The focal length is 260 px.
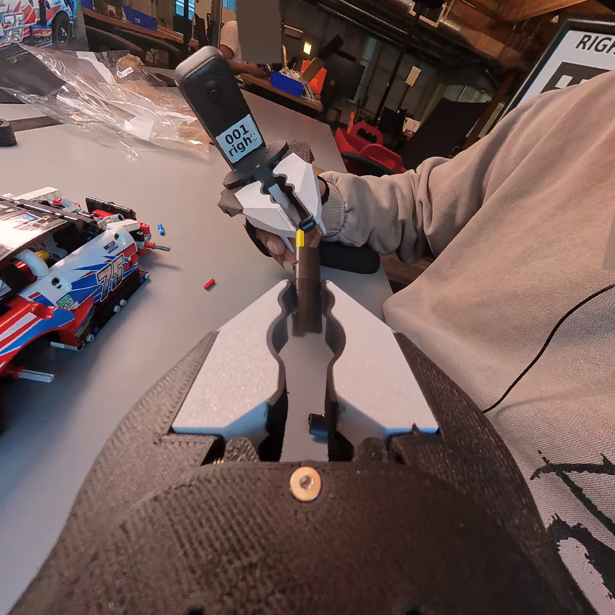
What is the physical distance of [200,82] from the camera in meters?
0.206

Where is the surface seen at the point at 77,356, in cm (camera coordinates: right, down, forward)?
(-15.9, 3.4, 17.8)

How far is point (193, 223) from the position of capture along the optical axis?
0.348 m

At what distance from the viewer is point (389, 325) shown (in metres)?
0.301

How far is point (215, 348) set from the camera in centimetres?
8.8

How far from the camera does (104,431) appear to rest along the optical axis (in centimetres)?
15.2

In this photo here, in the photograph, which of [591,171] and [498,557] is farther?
[591,171]

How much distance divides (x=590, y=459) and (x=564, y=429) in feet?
0.054

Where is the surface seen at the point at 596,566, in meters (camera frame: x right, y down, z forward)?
(0.154, 0.138, 0.137)

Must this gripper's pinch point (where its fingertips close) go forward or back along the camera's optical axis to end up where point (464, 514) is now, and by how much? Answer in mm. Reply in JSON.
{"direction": "back", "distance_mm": 106}

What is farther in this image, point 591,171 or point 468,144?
point 468,144

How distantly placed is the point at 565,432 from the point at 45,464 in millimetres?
290

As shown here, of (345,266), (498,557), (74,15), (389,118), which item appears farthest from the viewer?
(389,118)

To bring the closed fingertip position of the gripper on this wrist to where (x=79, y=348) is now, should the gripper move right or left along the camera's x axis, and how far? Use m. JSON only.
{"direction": "left", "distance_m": 0.158}

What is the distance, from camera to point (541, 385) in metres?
0.170

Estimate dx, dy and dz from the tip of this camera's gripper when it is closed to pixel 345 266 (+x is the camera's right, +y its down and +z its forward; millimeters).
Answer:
(56, -46, 228)

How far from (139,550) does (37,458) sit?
152 millimetres

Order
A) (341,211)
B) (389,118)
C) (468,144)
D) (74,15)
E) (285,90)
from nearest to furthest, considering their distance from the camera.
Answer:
(341,211), (74,15), (285,90), (468,144), (389,118)

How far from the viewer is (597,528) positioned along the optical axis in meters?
0.138

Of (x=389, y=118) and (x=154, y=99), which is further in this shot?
(x=389, y=118)

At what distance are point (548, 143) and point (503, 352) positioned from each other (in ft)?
0.633

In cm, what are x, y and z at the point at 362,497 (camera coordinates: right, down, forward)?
(1.0, 3.6, 4.8)

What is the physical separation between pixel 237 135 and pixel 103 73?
19.32 inches

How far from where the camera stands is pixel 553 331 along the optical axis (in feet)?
0.570

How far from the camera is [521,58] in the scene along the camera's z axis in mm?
4481

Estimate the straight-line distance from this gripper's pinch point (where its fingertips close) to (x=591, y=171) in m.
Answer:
0.234

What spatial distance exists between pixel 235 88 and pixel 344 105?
224.66 inches
